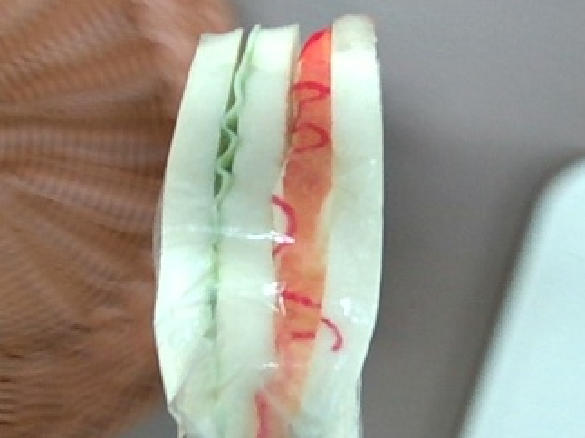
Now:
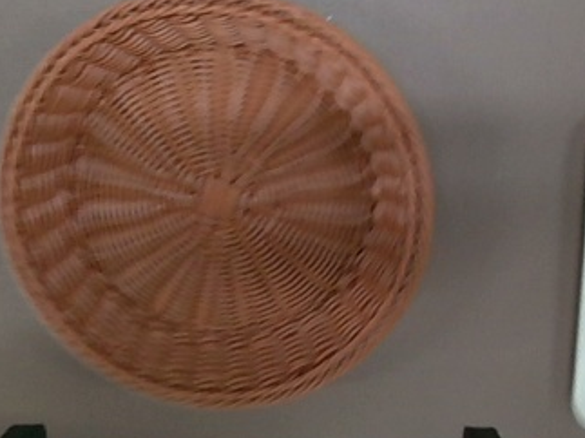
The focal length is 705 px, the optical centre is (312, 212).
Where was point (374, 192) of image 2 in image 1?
hidden
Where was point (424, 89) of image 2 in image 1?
hidden
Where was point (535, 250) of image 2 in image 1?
[411, 342]
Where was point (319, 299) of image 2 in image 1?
[54, 334]
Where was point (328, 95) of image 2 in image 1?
[133, 13]
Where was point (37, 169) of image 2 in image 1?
out of view
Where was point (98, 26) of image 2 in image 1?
out of view
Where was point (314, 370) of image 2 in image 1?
out of view
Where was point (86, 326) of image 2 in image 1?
out of view
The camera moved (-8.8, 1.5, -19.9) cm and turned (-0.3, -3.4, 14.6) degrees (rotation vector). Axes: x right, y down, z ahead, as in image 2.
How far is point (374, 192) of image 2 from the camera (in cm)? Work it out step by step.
Same point in image 1: hidden, so can't triangulate
Depth: about 50.3 cm
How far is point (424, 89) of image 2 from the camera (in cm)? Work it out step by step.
Same point in image 1: hidden, so can't triangulate
Depth: about 50.3 cm
